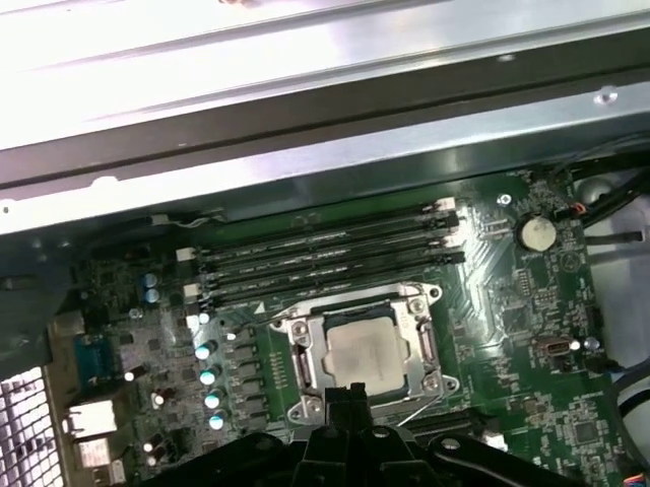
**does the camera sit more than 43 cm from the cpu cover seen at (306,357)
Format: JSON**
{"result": false}

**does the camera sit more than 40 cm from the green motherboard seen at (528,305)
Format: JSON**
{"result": false}

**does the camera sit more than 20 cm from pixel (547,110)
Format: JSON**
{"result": false}

